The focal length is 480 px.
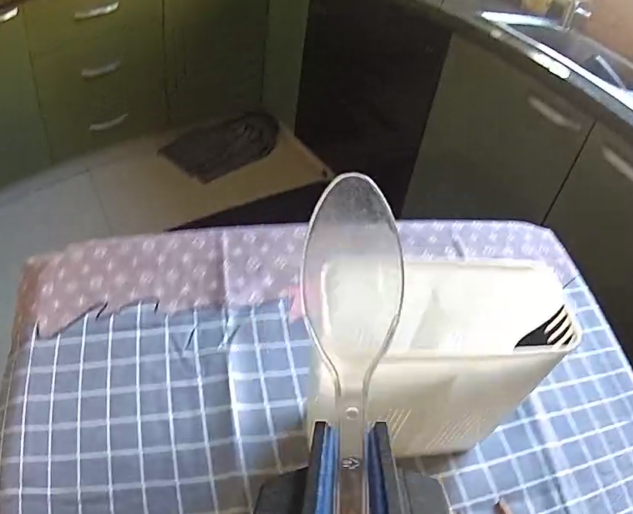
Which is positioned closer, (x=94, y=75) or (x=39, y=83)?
(x=39, y=83)

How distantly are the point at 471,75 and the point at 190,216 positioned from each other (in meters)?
0.99

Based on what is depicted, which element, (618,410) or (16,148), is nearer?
(618,410)

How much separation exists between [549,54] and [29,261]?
0.98 m

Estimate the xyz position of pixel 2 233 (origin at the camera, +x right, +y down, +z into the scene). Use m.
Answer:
(-1.113, -0.120, 1.428)

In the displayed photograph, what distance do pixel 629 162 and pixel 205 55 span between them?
144.8 centimetres

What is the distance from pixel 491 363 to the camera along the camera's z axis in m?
0.22

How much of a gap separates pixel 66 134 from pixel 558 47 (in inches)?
62.91

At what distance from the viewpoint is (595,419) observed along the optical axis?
0.36 m

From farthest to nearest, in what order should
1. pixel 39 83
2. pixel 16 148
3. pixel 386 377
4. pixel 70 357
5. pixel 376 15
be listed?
pixel 16 148, pixel 39 83, pixel 376 15, pixel 70 357, pixel 386 377

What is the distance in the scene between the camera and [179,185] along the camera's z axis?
1660 millimetres

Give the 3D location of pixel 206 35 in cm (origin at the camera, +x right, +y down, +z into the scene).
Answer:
(-40.2, -81.0, 156.3)

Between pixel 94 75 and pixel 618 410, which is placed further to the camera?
pixel 94 75

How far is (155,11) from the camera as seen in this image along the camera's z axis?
1388 millimetres

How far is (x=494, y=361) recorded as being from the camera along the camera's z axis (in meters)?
0.22

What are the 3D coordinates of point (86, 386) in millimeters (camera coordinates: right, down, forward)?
(-191, 100, 349)

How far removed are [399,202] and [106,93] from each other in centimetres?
108.2

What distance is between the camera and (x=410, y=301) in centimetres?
26.9

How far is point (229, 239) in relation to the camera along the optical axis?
0.47 meters

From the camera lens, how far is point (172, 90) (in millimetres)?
1657

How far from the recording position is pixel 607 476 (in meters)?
0.32

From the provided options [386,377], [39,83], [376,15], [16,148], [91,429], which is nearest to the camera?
[386,377]

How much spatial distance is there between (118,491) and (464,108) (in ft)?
3.31
